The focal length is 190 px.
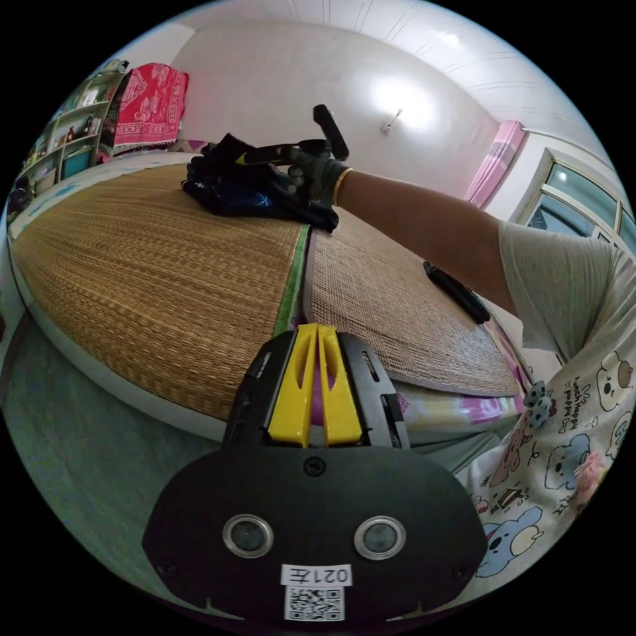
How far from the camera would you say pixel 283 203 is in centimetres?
44.2
